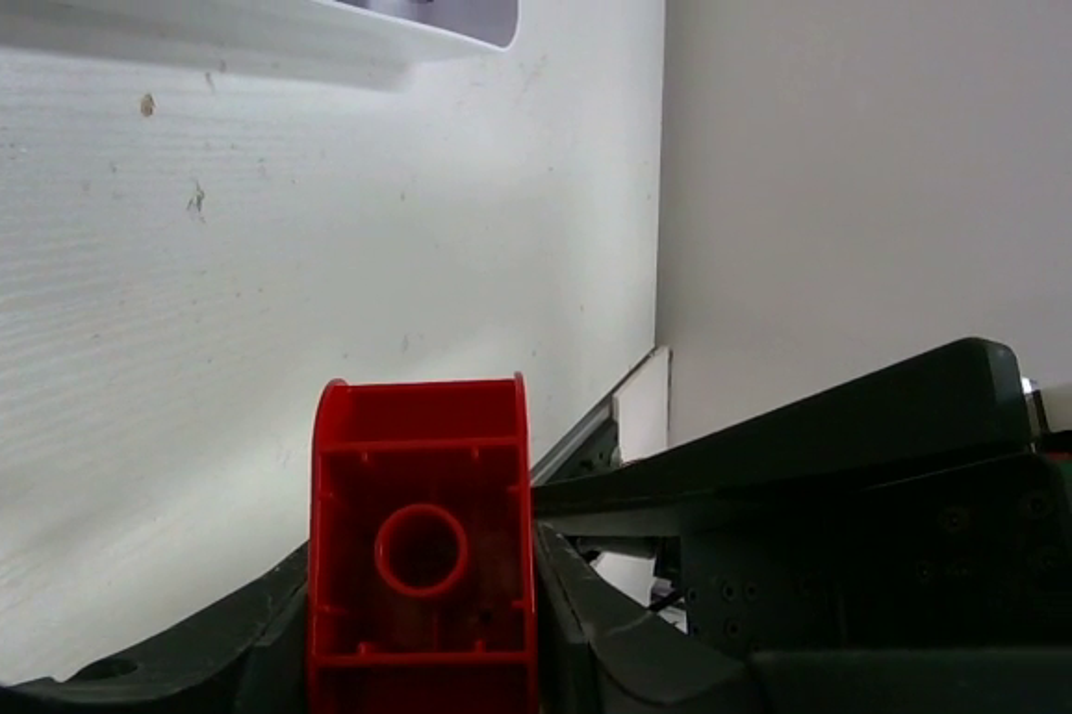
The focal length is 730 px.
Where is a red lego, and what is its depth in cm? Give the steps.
Location: (423, 598)
Opposite edges: (309, 578), (530, 572)
Apparent size = sqrt((530 - 309)^2 + (578 - 572)^2) = 221 px
Actual size ≈ 3.3 cm
Depth = focal length * actual size / apparent size = 730 * 3.3 / 221 = 10.9 cm
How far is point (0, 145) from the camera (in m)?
0.16
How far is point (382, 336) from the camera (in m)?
0.30
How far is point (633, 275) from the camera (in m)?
0.62
